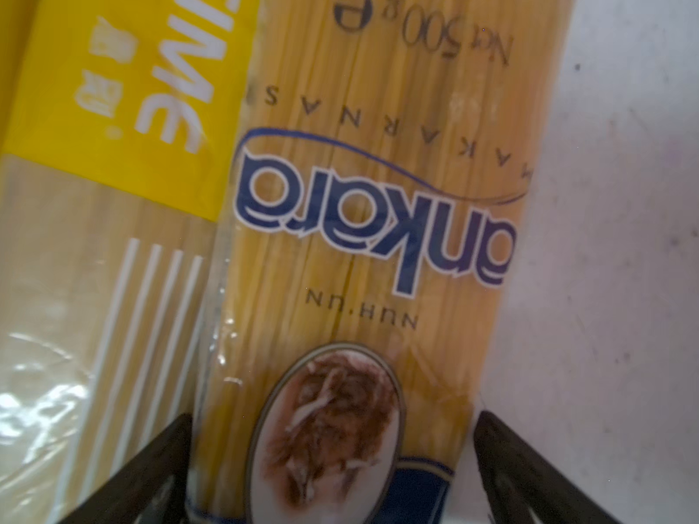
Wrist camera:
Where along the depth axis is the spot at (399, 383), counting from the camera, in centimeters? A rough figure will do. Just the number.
8
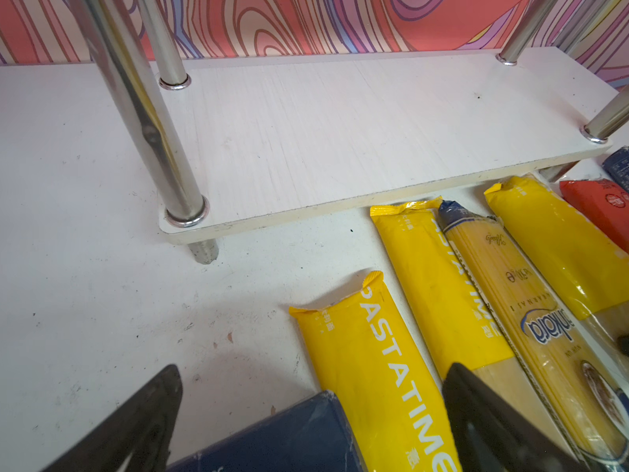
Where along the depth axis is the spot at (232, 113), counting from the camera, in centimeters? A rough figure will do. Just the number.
26
